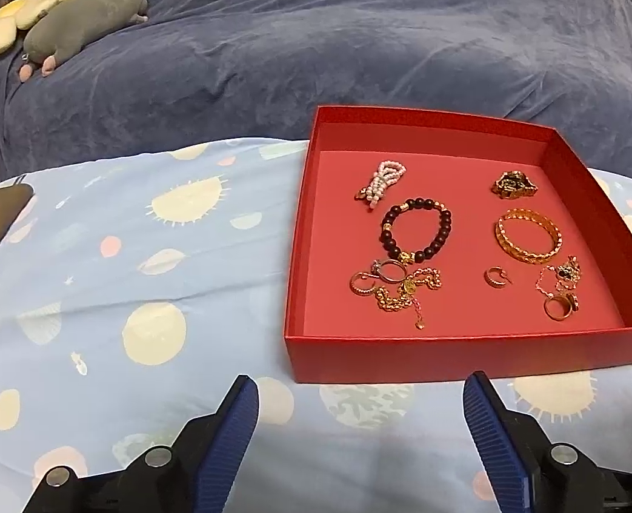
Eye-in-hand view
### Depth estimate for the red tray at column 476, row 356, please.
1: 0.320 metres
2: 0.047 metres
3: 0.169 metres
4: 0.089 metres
3

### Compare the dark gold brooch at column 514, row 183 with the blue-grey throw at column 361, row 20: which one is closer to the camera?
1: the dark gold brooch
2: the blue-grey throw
1

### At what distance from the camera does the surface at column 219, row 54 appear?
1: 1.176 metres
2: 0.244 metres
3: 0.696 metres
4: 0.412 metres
3

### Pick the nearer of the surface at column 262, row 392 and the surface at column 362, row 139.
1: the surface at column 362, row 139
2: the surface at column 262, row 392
2

